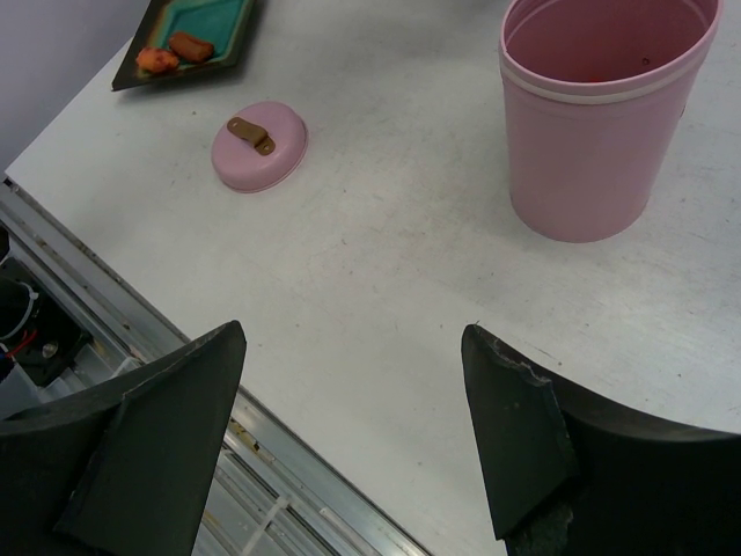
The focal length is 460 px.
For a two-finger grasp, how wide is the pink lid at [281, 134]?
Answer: I'd estimate 10.6 centimeters.
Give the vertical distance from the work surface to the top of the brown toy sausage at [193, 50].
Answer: It reaches 3.1 centimeters.
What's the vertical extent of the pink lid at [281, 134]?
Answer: It's 3.1 centimeters tall.
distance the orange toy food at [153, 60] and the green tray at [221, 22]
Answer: Roughly 10.7 centimeters in a straight line.
